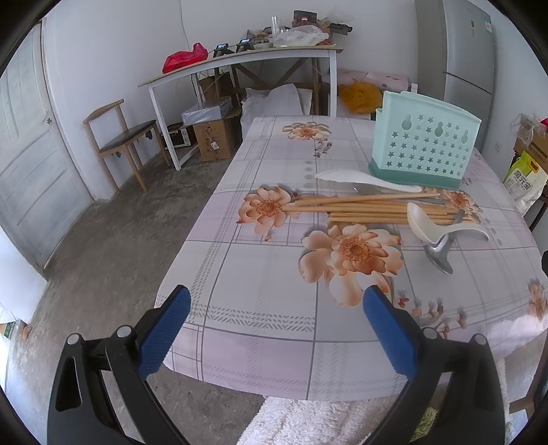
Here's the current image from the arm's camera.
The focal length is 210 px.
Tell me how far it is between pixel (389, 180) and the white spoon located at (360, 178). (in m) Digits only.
0.064
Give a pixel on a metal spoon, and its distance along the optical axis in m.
(440, 253), 0.192 metres
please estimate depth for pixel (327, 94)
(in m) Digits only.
1.461
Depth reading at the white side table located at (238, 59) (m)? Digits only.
0.779
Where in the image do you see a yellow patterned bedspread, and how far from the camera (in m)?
can't see any yellow patterned bedspread
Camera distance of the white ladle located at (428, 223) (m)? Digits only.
0.214
